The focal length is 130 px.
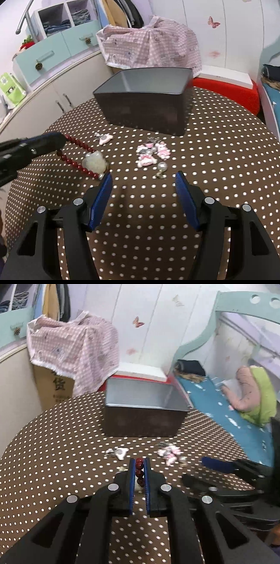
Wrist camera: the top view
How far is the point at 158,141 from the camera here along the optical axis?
180 mm

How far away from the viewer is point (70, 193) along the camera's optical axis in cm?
16.2

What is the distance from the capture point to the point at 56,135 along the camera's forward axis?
12.2 cm

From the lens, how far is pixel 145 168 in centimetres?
16.6

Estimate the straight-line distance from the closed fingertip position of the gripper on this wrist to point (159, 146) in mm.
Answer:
58

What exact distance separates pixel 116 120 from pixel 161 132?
0.08 metres

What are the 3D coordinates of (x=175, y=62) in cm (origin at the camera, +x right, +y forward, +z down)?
(25.2, 82.1, -56.2)

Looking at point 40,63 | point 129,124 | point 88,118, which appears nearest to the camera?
point 129,124

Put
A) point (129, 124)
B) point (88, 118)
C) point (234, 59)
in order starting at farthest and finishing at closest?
point (234, 59), point (88, 118), point (129, 124)

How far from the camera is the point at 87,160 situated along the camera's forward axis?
0.16 metres

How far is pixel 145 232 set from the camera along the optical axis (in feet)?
0.37

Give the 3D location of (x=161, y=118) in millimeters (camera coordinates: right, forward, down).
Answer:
(29, 176, -29)

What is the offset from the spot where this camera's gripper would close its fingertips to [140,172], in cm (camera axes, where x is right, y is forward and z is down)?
(-0.3, 3.5, 0.0)

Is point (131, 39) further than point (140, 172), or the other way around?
point (131, 39)

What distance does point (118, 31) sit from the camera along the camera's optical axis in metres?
0.80

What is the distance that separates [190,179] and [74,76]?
36.74 inches

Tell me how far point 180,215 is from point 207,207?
63 millimetres

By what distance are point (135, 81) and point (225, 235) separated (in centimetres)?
22.8

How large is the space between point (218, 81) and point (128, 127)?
3.655 feet

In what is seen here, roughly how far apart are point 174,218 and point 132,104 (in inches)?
5.93

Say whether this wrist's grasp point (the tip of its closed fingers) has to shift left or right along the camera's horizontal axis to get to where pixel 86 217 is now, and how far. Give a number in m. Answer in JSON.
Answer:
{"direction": "left", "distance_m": 0.034}

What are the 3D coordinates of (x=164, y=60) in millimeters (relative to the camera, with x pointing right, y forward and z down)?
(155, 731, -510)

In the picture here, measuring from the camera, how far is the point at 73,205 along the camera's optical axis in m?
0.07

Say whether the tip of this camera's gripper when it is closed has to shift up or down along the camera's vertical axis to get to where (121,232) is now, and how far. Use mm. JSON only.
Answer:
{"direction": "down", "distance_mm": 59}

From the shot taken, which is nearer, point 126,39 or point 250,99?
point 126,39

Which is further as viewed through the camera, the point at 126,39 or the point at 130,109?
the point at 126,39

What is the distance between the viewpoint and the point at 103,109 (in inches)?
8.57
